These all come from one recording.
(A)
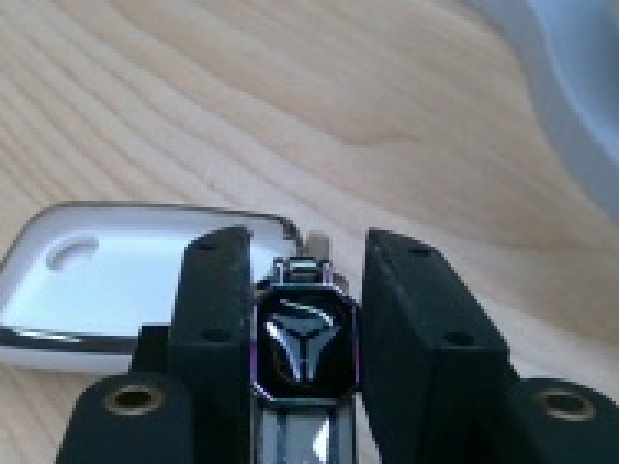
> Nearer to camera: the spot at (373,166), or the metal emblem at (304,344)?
the metal emblem at (304,344)
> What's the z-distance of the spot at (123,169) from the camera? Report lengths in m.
0.189 meters
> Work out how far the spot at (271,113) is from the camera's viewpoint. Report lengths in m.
0.201 meters
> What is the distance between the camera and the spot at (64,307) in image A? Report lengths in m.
0.139 meters
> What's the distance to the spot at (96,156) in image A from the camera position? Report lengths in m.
0.192 meters
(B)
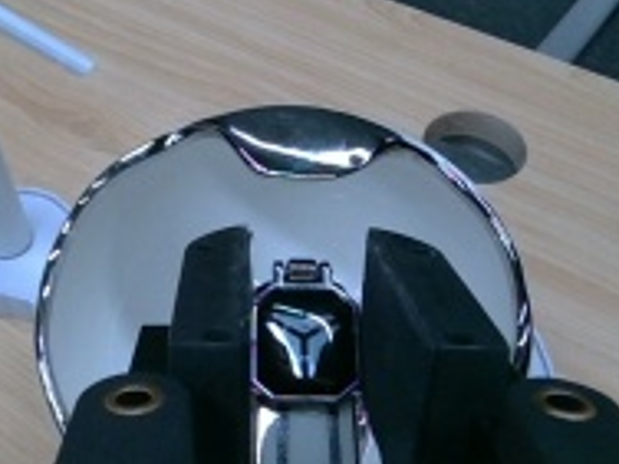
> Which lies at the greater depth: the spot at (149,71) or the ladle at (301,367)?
the spot at (149,71)
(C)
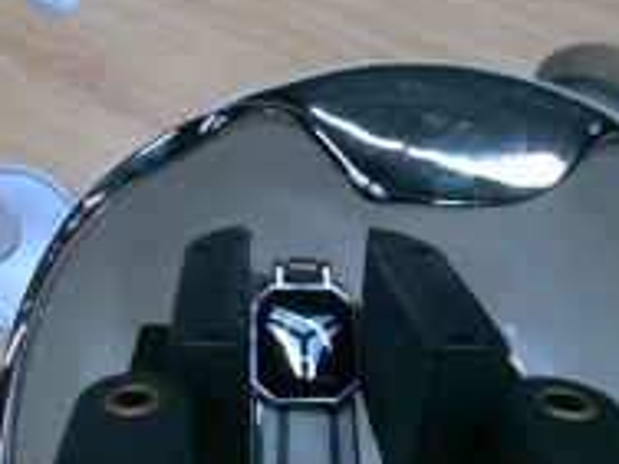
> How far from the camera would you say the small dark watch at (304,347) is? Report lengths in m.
0.100 meters
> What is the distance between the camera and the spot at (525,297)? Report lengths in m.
0.156 meters
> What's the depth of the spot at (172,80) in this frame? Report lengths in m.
0.273 meters
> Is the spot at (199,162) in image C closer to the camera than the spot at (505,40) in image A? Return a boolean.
true
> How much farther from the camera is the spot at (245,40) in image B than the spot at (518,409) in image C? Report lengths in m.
0.330 meters
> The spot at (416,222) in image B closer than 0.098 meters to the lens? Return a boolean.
false
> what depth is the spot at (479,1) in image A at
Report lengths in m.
0.224 meters
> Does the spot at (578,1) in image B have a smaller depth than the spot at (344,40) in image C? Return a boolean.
false
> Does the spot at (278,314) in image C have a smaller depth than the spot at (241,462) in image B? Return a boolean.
false
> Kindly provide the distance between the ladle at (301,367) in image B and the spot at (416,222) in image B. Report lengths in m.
0.119 meters
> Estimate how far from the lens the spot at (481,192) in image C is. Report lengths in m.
0.103 meters
